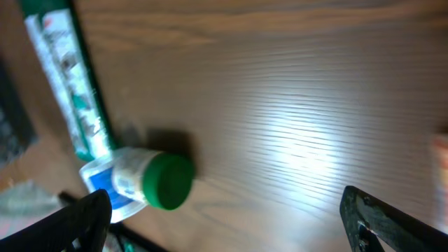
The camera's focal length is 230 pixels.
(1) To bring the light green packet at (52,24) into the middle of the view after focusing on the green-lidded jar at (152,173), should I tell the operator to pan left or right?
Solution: Left
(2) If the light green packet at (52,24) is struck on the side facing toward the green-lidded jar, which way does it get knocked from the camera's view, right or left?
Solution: Left
